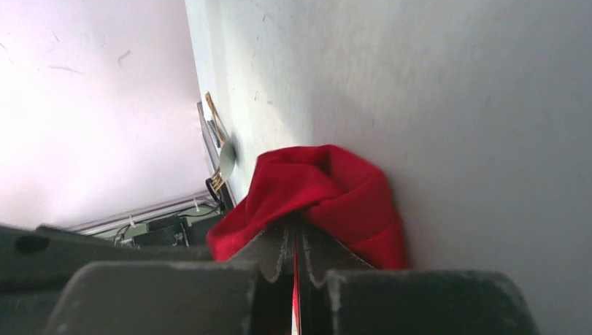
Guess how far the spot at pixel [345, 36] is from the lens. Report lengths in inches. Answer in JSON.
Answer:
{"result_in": 3.9}
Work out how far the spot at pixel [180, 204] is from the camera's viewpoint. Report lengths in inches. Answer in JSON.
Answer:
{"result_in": 32.3}
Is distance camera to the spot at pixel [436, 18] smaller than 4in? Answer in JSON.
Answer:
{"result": true}
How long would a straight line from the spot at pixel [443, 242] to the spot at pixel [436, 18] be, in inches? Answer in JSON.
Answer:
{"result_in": 2.1}
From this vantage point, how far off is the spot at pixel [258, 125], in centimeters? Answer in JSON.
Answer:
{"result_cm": 23.2}
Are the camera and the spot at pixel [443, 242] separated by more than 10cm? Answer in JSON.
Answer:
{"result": false}
